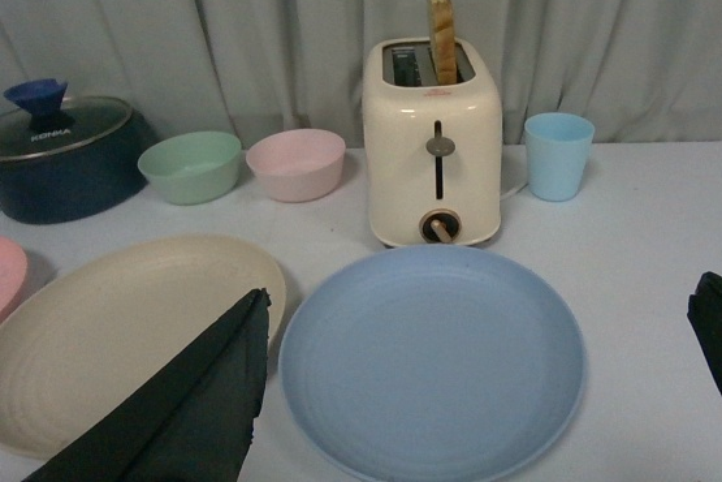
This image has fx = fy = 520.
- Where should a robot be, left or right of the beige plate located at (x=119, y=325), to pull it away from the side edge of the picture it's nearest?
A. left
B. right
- B
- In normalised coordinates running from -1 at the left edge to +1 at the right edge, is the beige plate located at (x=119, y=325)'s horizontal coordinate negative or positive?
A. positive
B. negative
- B
